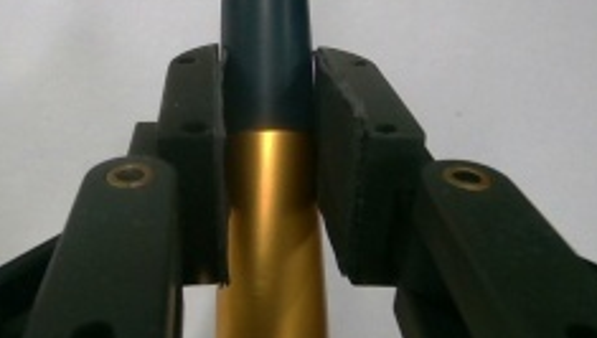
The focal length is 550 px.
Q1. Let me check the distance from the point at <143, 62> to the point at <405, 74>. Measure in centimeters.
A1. The distance is about 10.3 centimeters.

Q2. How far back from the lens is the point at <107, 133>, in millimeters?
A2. It's about 186 millimeters away.

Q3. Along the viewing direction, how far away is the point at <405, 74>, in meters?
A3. The camera is 0.225 meters from the point at <405, 74>.

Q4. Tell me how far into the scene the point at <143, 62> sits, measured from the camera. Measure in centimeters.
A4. 19.9 centimeters or so.

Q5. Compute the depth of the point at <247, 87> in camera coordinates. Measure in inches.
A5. It's about 3.6 inches away.

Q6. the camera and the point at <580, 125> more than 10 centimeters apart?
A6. Yes.

